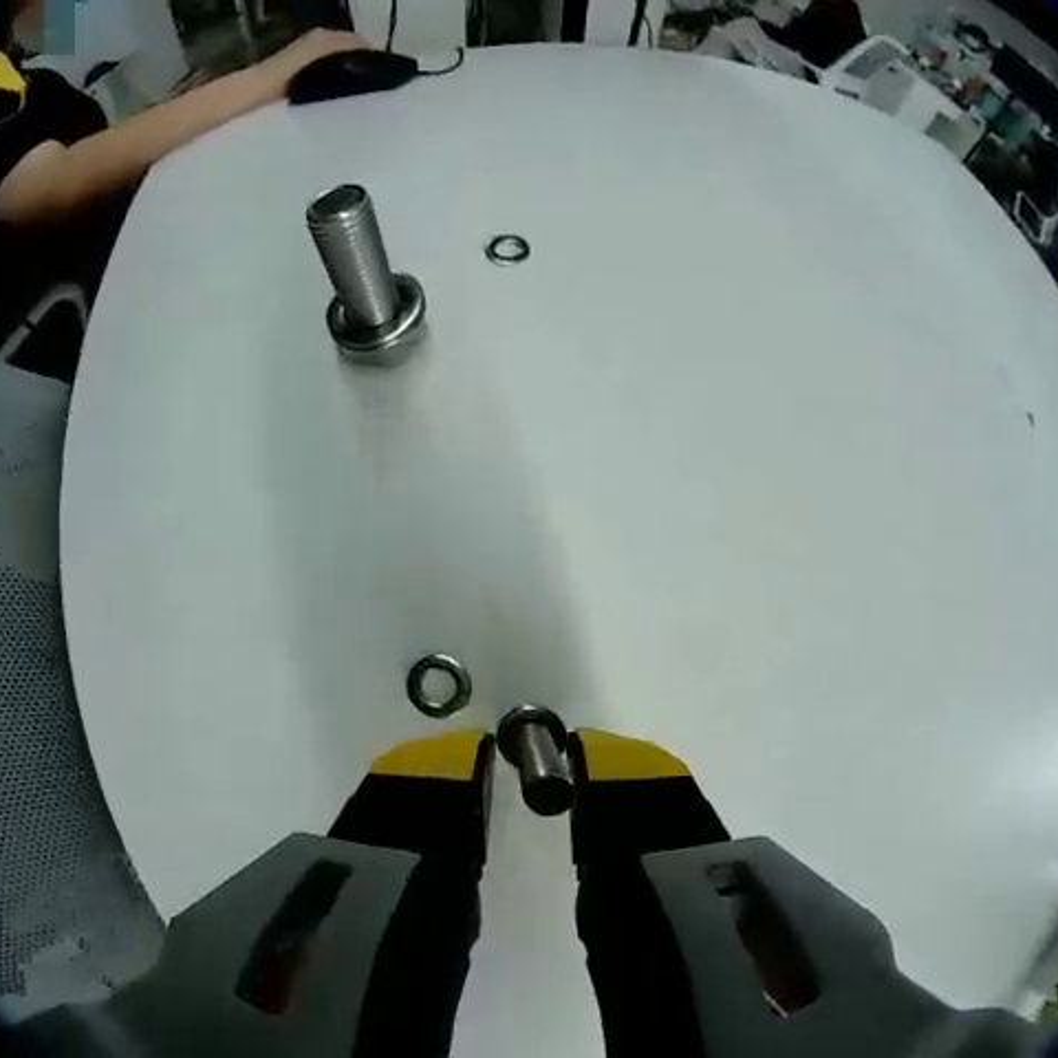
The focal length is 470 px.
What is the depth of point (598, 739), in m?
0.100
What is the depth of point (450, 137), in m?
0.204
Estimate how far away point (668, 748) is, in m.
0.129
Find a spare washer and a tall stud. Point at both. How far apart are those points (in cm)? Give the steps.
Spare washer: at (435, 684), depth: about 13.4 cm
Tall stud: at (355, 254), depth: about 11.2 cm
Offset in the image plane: about 12.8 cm
Depth offset = 13.4 - 11.2 = 2.2 cm
Total distance = sqrt(offset in the image plane^2 + depth offset^2) = sqrt(12.8^2 + 2.2^2) = 13.0 cm
